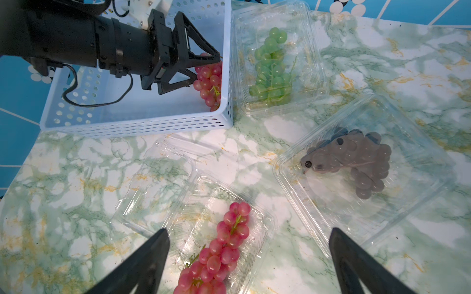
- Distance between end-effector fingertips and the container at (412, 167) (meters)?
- roughly 0.286 m
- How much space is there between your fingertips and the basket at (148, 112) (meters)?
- roughly 0.345 m
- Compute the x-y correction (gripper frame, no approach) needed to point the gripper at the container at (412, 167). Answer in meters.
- right by 0.245 m and down by 0.049 m
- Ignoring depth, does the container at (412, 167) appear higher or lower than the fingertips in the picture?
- higher
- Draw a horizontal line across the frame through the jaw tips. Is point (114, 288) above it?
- no
